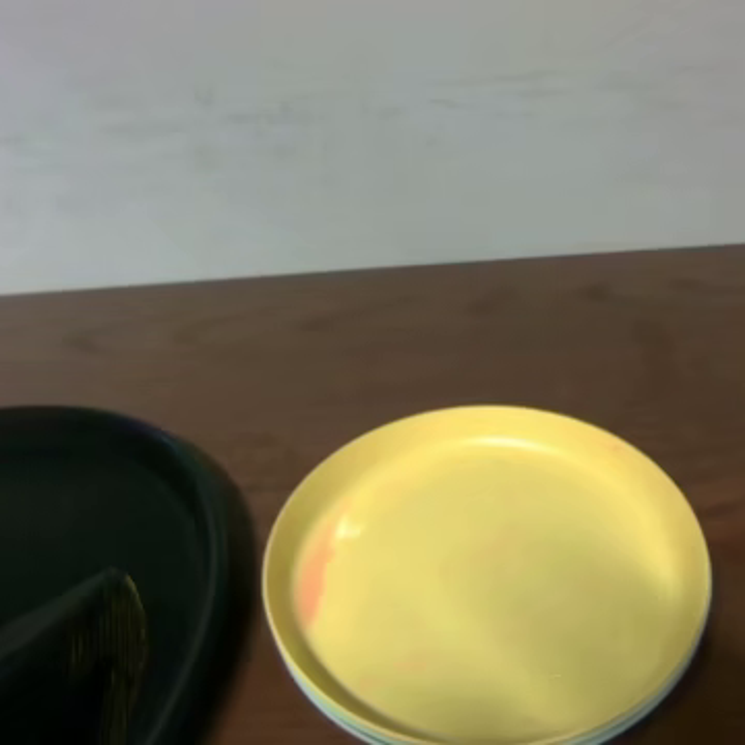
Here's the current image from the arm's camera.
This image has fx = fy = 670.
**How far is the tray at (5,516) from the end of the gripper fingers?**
36.5 centimetres.

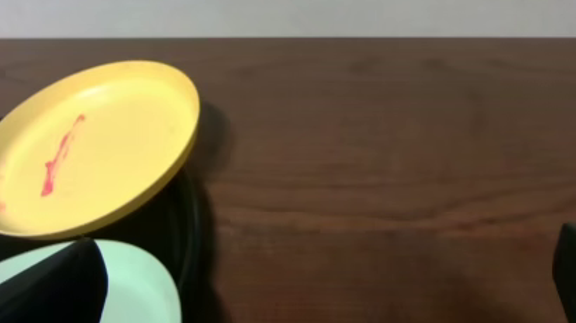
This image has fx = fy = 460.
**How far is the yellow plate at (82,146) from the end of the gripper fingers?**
34.0 centimetres.

